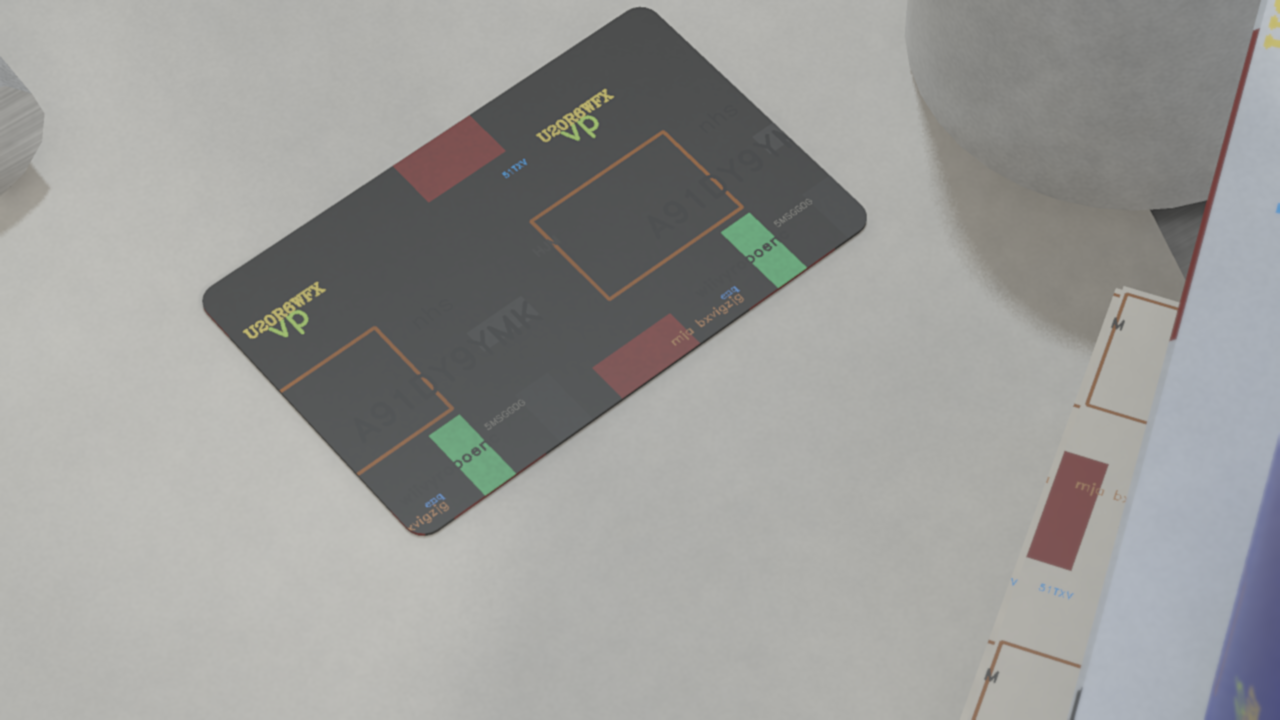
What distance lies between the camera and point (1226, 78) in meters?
0.522

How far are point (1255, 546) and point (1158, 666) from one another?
0.163 ft

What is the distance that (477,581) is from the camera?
0.513 metres

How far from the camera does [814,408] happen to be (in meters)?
0.528

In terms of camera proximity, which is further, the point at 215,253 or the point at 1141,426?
the point at 215,253

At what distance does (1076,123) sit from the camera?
531mm

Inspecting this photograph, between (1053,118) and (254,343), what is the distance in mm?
121

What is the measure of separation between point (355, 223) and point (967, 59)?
0.094 meters

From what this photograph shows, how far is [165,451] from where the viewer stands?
525mm

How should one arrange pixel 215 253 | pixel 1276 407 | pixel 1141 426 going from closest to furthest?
pixel 1276 407, pixel 1141 426, pixel 215 253

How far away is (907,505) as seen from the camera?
51.9 cm

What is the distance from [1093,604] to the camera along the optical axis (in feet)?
1.555

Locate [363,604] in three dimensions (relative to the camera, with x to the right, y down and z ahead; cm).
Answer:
(-3.8, 3.4, 51.1)

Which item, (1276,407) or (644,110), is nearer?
(1276,407)

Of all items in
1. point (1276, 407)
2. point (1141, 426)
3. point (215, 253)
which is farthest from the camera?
point (215, 253)

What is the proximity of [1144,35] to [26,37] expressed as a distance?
0.174 metres

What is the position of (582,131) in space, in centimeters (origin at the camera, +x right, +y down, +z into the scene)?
(-0.9, -3.4, 55.4)

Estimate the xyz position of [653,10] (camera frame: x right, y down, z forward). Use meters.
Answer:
(0.002, -0.054, 0.567)

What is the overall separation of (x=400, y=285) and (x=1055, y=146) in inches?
3.87

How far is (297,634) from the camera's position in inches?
20.02

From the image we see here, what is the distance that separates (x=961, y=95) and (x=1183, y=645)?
15.9 centimetres

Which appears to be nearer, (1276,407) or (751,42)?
(1276,407)

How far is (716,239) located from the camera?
1.782 feet
